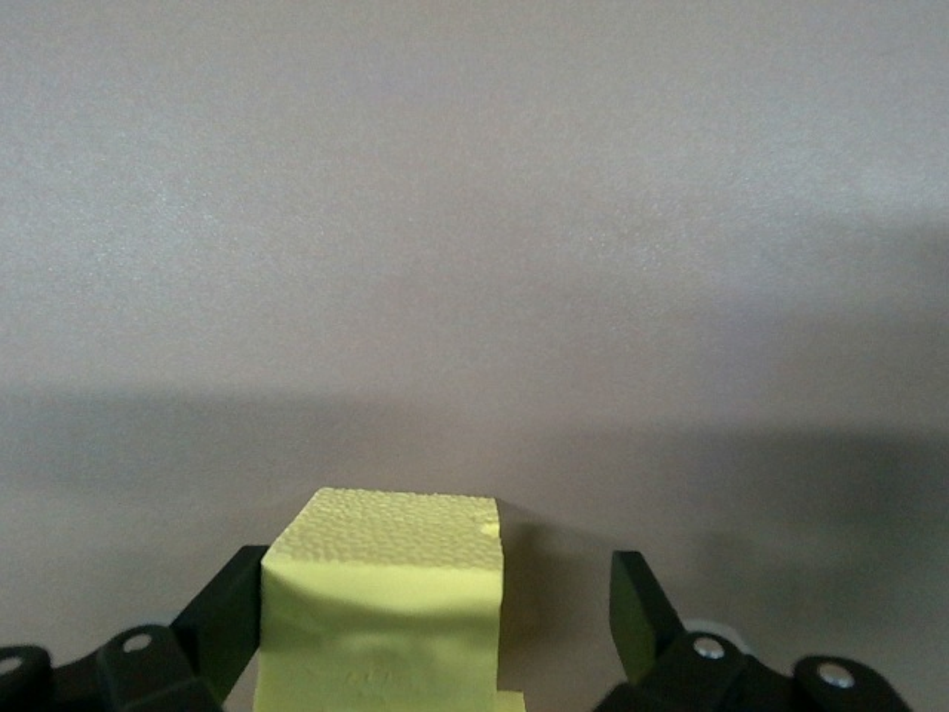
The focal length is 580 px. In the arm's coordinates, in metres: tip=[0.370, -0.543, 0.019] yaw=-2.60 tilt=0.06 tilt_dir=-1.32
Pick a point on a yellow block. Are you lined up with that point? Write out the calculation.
Yellow block: pixel (389, 601)
Spot straight below the gripper: (443, 579)
Offset right in the image ~ -0.011 m
Offset up in the image ~ 0.009 m, ignoring height (the point only appears below the landing spot because of the viewpoint)
Image right, in the arm's axes = (cos(yaw), sin(yaw)) = (cos(-2.60), sin(-2.60)) = (-0.857, -0.516)
Image up, in the arm's axes = (-sin(yaw), cos(yaw)) = (0.516, -0.857)
Move = offset right * image right + offset up * image up = -0.011 * (-0.857, -0.516) + 0.009 * (0.516, -0.857) = (0.014, -0.002) m
New position = tip + move = (0.370, -0.543) + (0.014, -0.002) = (0.384, -0.545) m
Distance to move = sqrt(0.014**2 + (-0.002)**2) = 0.014 m
Lined up (within 0.02 m)? 0.014 < 0.02, so yes
